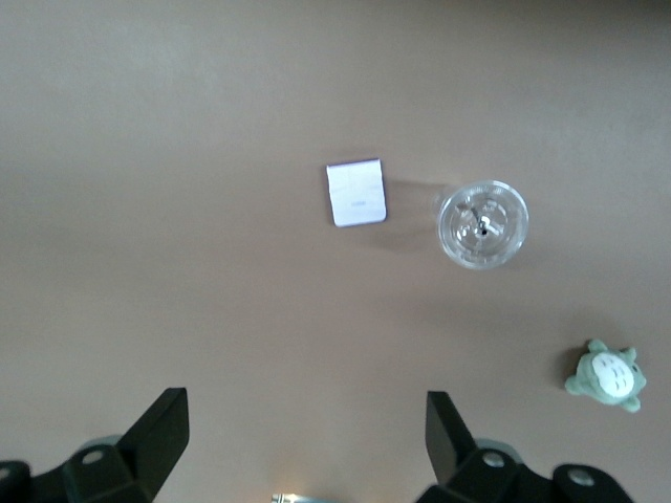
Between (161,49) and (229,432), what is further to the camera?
(229,432)

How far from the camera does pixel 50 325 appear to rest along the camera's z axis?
2.105 ft

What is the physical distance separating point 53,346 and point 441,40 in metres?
0.745

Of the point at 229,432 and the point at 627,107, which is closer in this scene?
the point at 627,107

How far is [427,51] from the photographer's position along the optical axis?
529 mm

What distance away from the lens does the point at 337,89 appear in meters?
0.544

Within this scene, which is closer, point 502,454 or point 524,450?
point 502,454

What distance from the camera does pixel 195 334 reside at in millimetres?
642

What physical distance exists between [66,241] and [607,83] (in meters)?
0.799

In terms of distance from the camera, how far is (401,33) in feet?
1.719

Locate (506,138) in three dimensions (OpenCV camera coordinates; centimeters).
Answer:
(23.3, -15.8, 55.6)

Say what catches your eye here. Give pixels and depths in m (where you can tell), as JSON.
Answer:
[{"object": "clear cup", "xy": [482, 225]}, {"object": "grey-green plush", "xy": [605, 375], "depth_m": 0.579}]

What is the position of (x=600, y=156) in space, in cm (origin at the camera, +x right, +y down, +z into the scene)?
(36.5, -13.5, 56.0)

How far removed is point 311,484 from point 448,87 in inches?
26.95

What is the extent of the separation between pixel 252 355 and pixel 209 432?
0.169 m

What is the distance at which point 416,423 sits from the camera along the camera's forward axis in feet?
2.223

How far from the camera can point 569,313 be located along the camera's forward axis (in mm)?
622

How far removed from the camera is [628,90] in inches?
21.17
